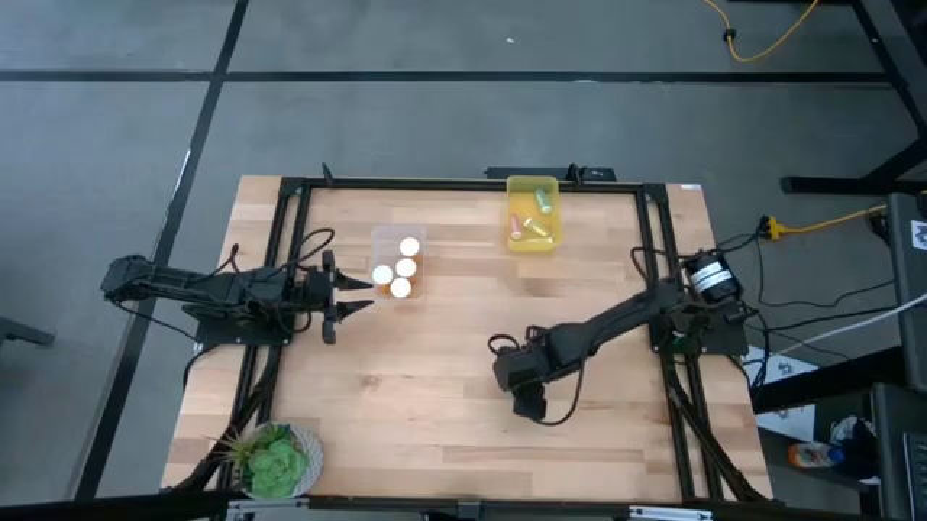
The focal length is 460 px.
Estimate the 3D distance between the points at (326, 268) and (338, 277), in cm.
4.4
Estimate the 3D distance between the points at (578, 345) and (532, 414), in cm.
21.4
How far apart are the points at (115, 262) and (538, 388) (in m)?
0.864
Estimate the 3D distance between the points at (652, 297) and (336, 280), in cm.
56.5
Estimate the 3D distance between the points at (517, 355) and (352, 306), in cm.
33.0
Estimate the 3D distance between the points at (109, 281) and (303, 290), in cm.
37.7
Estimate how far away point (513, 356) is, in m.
0.814
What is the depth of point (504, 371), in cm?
79.7
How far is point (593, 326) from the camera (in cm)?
73.8
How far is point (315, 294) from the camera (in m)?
0.825
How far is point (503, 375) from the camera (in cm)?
81.0
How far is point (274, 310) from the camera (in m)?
0.867
